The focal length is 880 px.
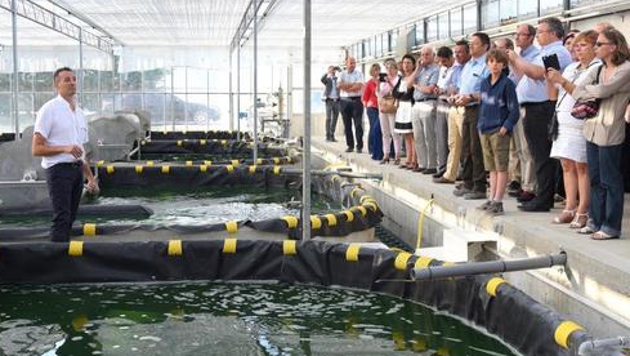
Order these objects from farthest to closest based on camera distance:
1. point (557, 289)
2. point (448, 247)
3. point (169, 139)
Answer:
1. point (169, 139)
2. point (448, 247)
3. point (557, 289)

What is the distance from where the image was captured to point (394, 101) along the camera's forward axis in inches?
464

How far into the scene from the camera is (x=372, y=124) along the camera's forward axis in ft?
43.8

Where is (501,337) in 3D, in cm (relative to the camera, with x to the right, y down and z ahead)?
(109, 93, 509)

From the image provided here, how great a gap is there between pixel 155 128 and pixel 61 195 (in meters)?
24.7

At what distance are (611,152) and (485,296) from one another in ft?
4.17

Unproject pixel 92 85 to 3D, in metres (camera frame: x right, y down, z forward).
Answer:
(-7.92, -3.27, 31.52)

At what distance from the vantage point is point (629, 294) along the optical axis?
4.42m

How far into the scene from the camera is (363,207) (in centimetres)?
828

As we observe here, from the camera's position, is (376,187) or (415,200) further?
(376,187)

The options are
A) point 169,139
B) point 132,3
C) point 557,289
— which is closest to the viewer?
point 557,289

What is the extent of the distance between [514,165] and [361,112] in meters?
6.31

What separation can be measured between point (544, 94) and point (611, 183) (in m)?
1.48

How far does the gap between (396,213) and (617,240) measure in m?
4.39

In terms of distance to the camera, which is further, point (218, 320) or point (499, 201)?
point (499, 201)

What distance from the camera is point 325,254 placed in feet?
21.6

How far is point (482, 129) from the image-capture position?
7.19 metres

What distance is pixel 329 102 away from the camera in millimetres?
17610

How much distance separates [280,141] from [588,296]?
54.8 ft

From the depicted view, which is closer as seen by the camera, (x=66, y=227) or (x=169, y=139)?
(x=66, y=227)

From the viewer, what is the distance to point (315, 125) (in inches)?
1076

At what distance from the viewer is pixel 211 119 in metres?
31.7

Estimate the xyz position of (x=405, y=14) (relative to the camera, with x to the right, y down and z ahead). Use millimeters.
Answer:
(1930, -3483, 18909)
